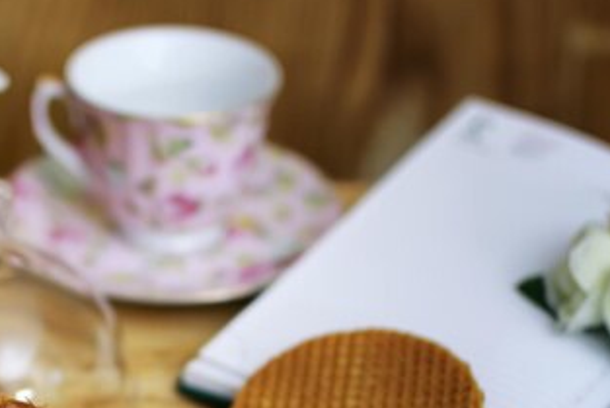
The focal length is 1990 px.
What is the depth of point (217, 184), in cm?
86.0
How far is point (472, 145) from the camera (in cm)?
89.2
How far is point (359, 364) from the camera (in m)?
0.757
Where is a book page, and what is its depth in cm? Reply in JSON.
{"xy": [462, 268], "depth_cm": 81.8}
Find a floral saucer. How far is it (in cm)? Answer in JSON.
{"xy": [180, 278], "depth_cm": 85.5}
